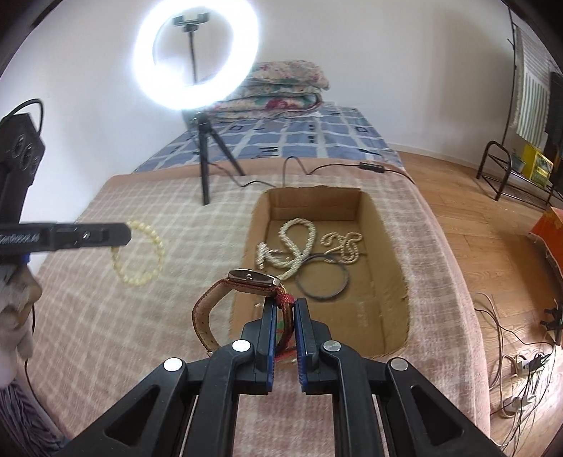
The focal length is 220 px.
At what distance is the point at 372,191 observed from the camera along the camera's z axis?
44.9 cm

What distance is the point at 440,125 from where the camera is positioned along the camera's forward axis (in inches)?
50.20

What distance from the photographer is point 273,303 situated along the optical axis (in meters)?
0.109

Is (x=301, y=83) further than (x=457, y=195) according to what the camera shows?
No

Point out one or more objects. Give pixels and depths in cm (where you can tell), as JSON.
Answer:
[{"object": "brown-strap wristwatch", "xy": [244, 283], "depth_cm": 12.2}, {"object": "plaid blanket", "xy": [172, 301], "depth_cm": 27.4}, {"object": "cardboard box", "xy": [384, 247], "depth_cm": 26.0}, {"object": "dark ring bangle", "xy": [323, 283]}]

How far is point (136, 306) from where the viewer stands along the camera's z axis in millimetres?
265

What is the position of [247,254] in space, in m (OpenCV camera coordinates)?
(-0.040, 0.031, 0.261)

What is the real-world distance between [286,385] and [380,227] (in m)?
0.227

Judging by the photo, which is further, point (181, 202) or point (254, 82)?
point (254, 82)

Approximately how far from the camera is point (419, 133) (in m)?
1.379

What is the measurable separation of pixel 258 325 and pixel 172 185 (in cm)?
55.0

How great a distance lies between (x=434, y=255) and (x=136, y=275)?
49.5cm

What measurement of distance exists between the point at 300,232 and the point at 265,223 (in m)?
0.057

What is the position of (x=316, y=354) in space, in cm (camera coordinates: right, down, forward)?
(1.3, 4.7, 7.2)

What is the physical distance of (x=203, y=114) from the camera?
0.402 metres

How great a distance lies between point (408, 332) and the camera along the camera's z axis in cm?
16.1

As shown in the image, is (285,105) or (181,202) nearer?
(181,202)

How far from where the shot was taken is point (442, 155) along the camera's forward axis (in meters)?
1.431
